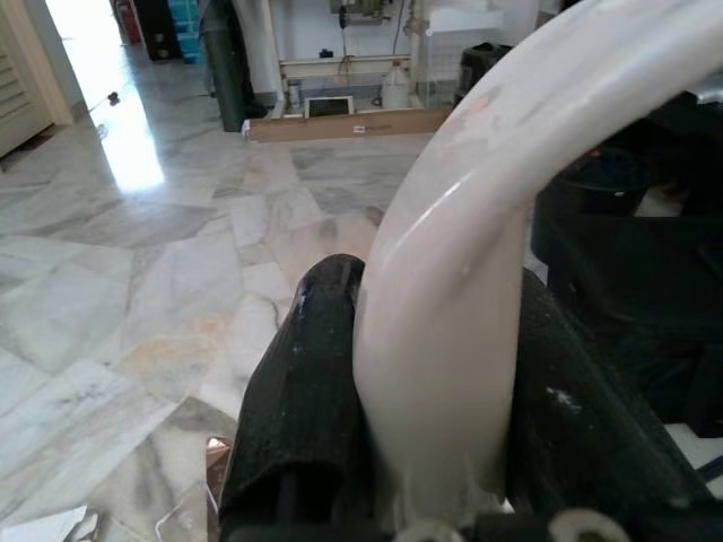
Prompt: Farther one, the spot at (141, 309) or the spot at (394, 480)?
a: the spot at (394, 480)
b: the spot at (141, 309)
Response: b

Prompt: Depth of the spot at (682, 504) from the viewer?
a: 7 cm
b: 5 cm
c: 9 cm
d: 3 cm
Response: a

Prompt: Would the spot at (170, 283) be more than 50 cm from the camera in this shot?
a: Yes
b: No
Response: a

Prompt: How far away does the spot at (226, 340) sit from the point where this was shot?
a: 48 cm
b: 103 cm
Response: b

